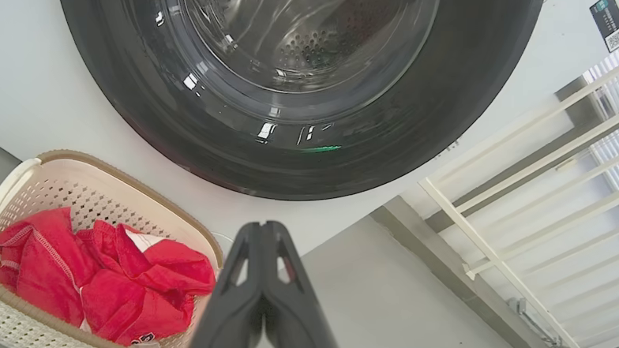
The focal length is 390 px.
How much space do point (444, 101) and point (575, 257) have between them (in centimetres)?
207.2

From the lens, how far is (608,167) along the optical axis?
174.1 cm

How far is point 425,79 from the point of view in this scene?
1.495 feet

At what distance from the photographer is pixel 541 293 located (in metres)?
2.21

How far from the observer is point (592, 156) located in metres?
1.74

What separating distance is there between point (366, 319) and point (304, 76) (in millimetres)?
829

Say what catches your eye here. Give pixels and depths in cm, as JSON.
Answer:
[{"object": "basket", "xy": [30, 341], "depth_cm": 37.4}, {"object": "clothes", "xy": [108, 286], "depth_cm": 45.4}]

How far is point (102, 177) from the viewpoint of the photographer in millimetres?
519

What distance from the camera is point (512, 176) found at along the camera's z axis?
71.90 inches

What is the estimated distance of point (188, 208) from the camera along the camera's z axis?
59.3cm

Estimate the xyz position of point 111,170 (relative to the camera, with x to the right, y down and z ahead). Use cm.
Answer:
(-27.5, -0.4, 51.9)

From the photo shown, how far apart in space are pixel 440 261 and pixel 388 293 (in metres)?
0.56

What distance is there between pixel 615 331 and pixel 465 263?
124.9 cm

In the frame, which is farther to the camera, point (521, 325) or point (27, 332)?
point (521, 325)

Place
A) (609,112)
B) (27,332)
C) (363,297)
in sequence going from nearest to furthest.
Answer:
1. (27,332)
2. (363,297)
3. (609,112)

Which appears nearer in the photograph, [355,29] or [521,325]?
[355,29]

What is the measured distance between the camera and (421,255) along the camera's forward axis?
69.44 inches

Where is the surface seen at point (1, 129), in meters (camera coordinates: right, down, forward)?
(-0.439, -0.064, 0.513)
